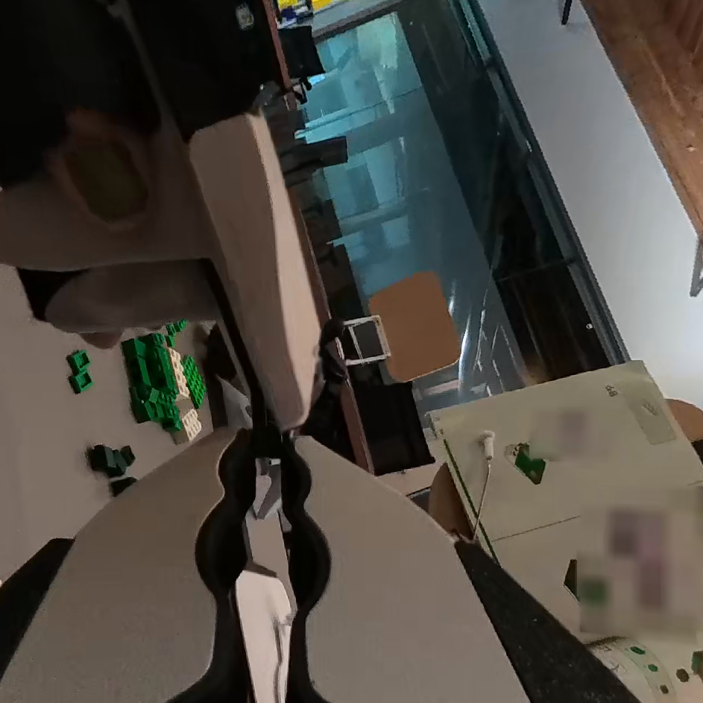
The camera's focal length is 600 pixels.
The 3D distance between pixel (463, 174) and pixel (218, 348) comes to 485.8 centimeters.
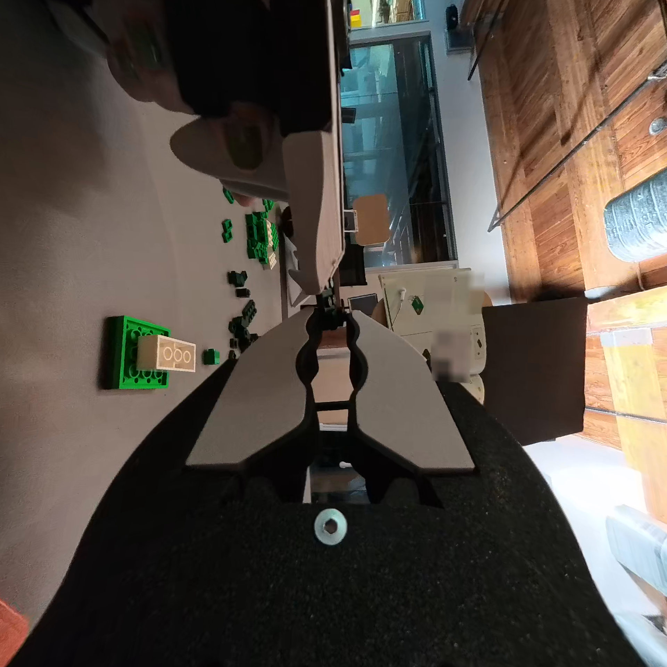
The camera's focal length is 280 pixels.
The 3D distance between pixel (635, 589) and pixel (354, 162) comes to 561.3 centimeters.
